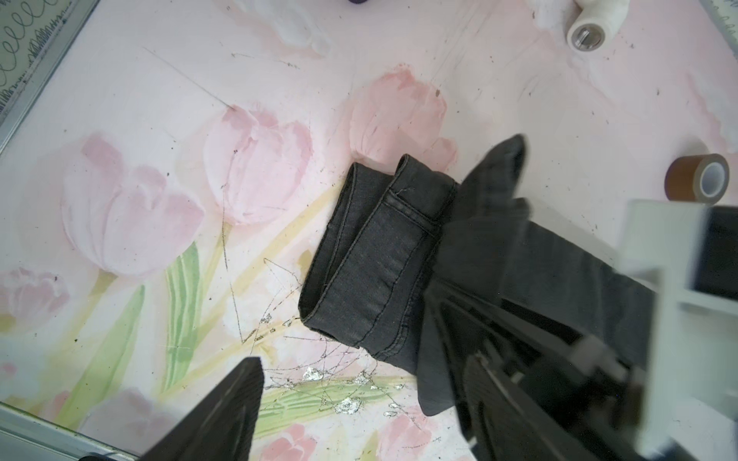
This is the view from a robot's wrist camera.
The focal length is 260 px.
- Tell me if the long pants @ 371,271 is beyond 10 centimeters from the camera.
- Yes
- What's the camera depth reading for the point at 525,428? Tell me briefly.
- The depth is 6.5 centimeters.
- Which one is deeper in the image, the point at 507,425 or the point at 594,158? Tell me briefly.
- That would be the point at 594,158.
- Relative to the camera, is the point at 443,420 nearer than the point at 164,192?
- No
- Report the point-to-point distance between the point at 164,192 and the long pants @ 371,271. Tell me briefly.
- Estimated: 19.2 centimeters.
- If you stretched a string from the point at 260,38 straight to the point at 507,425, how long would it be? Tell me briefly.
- Best guess: 28.5 centimeters.
